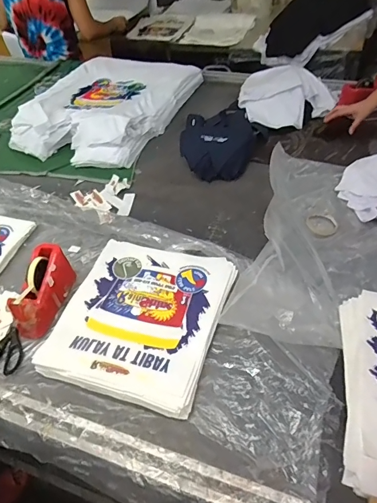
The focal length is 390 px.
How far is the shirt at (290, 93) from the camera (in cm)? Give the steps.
Edges: (238, 102), (335, 102)
Physical size ~ 38.8 cm
Size in pixels = 335 - 238 = 97 px
Distance from the camera = focal length * physical size / size in pixels = 390 * 38.8 / 97 = 156.0 cm
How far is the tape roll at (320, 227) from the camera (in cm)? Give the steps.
Edges: (306, 225), (338, 225)
Physical size ~ 8.6 cm
Size in pixels = 338 - 306 = 32 px
Distance from the camera = focal length * physical size / size in pixels = 390 * 8.6 / 32 = 104.8 cm
